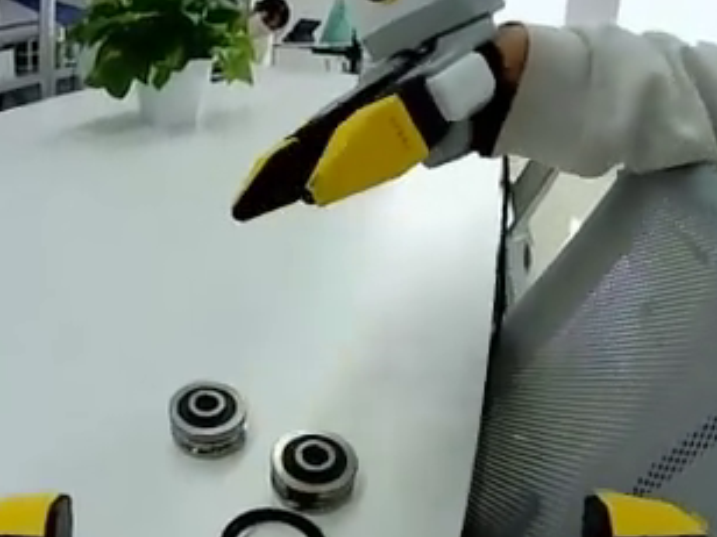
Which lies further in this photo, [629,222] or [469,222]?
[469,222]

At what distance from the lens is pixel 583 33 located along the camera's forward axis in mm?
268

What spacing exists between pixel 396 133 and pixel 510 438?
234mm

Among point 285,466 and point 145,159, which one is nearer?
point 285,466

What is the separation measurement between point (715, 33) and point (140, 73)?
6171 millimetres

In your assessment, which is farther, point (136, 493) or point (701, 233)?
point (701, 233)

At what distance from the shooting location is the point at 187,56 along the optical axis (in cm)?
77.9

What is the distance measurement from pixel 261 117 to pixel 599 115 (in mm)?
834

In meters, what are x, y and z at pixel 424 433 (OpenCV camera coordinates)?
(0.039, 0.095, 0.271)

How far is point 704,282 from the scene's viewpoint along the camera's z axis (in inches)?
8.48

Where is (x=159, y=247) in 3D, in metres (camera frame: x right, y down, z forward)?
(-0.185, -0.020, 0.432)

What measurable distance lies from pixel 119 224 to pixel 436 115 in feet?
1.279

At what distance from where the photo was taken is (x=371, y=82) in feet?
0.808

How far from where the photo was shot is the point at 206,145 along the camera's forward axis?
0.753 meters

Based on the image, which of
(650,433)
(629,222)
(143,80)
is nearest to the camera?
(650,433)

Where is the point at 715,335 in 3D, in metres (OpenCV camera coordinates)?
(0.171, 0.031, 0.188)

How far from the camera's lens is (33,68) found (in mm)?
2266

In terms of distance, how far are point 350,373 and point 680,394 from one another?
199mm

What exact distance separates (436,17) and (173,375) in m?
0.256

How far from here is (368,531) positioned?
20.9 centimetres

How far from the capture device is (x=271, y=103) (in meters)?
1.145

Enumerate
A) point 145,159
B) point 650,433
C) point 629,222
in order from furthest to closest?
point 145,159 > point 629,222 > point 650,433

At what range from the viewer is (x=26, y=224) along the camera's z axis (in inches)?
17.50
